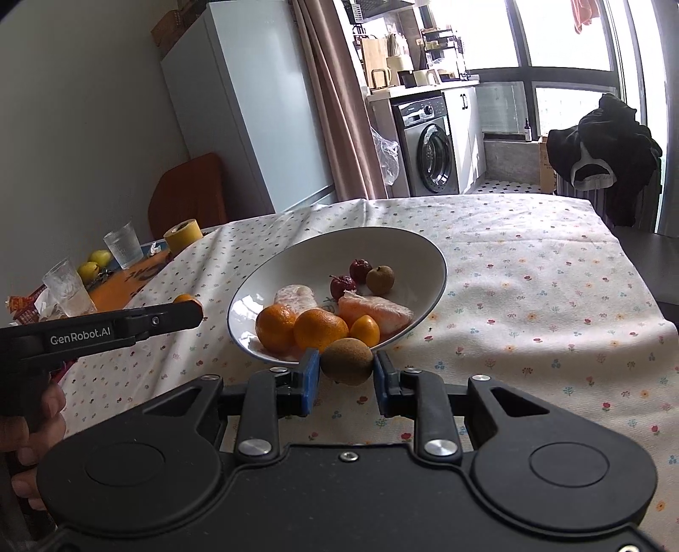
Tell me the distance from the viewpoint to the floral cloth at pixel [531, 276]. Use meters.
around 0.272m
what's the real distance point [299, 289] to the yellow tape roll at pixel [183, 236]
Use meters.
around 0.390m
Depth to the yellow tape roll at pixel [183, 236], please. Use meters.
around 0.573m
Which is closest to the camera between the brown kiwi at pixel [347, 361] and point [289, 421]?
the brown kiwi at pixel [347, 361]
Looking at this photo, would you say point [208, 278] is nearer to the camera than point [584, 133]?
yes
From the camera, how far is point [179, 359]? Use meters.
around 0.291m
